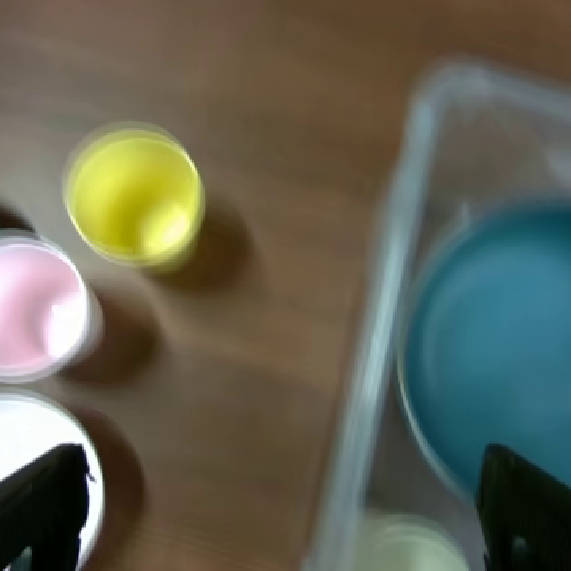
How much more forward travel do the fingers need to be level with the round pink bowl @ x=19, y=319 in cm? 23.2 cm
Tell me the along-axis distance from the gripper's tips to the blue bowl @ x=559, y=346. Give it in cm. 24.1 cm
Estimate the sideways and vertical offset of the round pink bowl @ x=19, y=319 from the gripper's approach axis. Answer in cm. Left 18.2 cm; down 10.2 cm
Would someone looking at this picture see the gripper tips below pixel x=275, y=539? No
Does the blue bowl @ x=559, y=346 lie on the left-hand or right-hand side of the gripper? Right
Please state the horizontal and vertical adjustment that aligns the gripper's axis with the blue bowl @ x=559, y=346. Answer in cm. Right 19.5 cm; down 12.8 cm
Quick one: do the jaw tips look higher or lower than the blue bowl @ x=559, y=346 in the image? Lower
